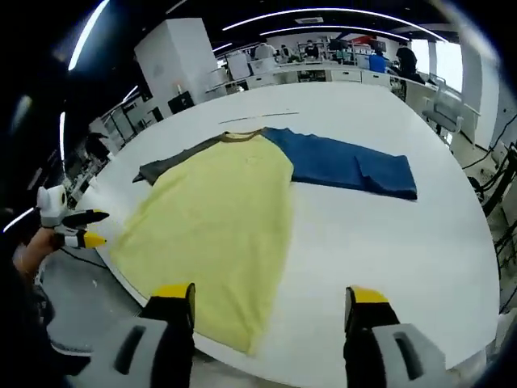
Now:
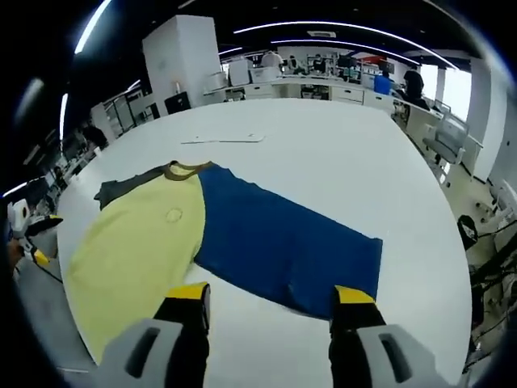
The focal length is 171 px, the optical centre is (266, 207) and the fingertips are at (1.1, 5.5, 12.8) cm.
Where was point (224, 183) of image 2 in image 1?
[288, 137]
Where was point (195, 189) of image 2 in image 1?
[265, 142]
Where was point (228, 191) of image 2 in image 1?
[295, 141]
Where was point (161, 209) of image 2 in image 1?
[235, 160]
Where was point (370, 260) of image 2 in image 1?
[403, 168]
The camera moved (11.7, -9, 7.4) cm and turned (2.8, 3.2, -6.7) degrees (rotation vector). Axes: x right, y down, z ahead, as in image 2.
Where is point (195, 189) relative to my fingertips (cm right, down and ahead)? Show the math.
In image 1: (265, 142)
Lens distortion: too large to triangulate
Depth ≈ 28.2 cm
Right of the camera ≈ -12.6 cm
Down from the camera ≈ -3.2 cm
From the fingertips = (right, down, depth) - fingertips = (-12.6, -3.2, 28.2) - (1.1, 5.5, 12.8) = (-13.7, -8.7, 15.4) cm
Between the fingers? no
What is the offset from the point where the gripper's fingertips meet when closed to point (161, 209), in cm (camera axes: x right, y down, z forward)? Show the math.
In image 1: (235, 160)
Lens distortion: too large to triangulate
Depth ≈ 25.8 cm
Right of the camera ≈ -18.4 cm
Down from the camera ≈ 0.4 cm
From the fingertips = (right, down, depth) - fingertips = (-18.4, 0.4, 25.8) - (1.1, 5.5, 12.8) = (-19.5, -5.1, 13.0) cm
Between the fingers? no
